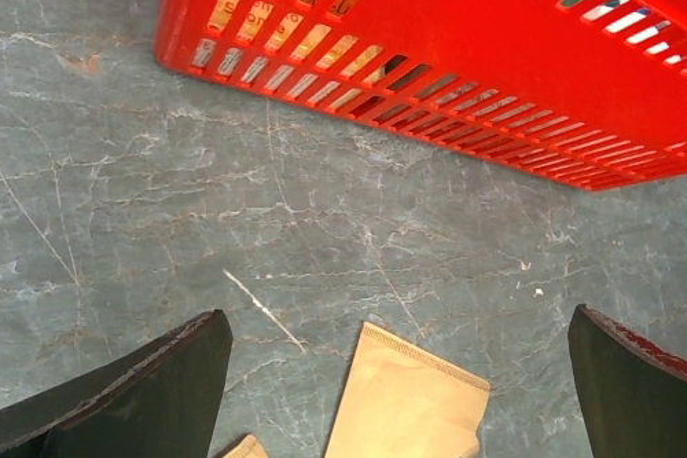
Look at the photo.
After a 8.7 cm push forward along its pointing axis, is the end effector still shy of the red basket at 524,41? Yes
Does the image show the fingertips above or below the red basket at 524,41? Below
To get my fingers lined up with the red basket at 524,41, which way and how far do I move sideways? Right: 5.9 cm
